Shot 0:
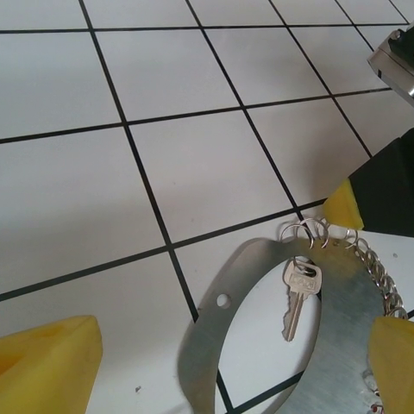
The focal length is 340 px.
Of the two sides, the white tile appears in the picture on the left.
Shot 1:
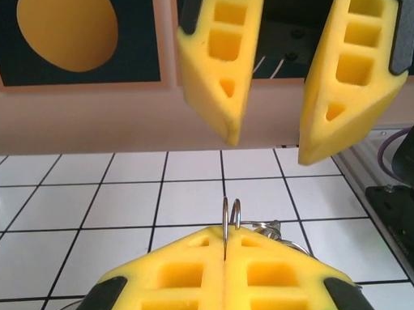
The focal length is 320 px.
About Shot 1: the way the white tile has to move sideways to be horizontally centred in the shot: right.
